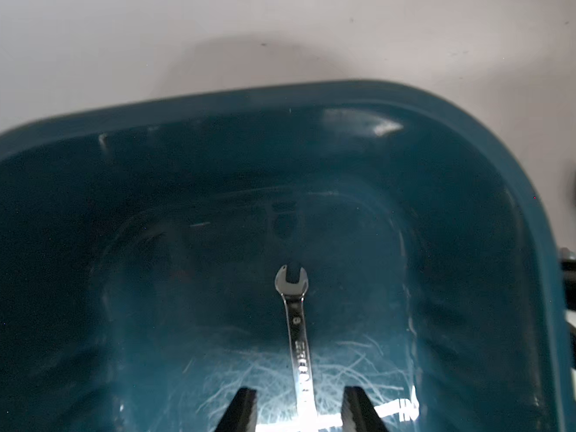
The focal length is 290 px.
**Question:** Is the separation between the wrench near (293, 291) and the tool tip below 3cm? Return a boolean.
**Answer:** False

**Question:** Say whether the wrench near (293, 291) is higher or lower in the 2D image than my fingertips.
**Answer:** Higher

